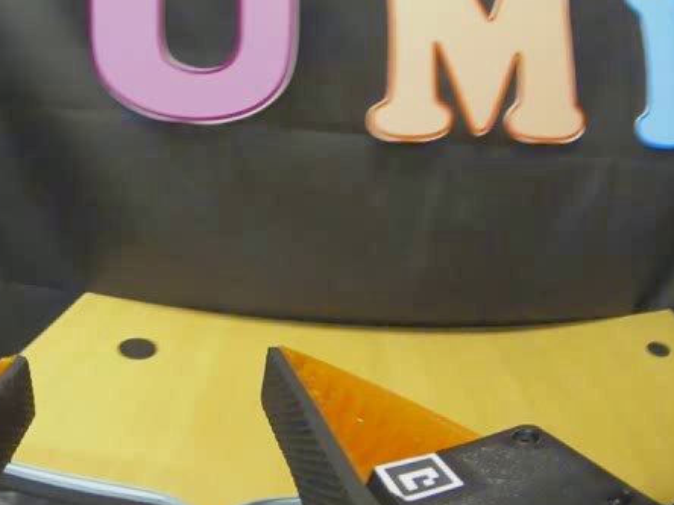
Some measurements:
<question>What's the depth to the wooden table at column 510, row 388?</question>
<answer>The wooden table at column 510, row 388 sits about 62.4cm away.</answer>
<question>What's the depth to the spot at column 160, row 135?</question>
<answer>The spot at column 160, row 135 sits about 58.3cm away.</answer>
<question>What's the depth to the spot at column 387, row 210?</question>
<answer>The spot at column 387, row 210 sits about 66.6cm away.</answer>
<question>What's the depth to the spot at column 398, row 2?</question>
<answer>The spot at column 398, row 2 sits about 53.9cm away.</answer>
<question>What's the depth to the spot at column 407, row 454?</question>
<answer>The spot at column 407, row 454 sits about 10.2cm away.</answer>
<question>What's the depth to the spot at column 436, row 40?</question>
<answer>The spot at column 436, row 40 sits about 56.7cm away.</answer>
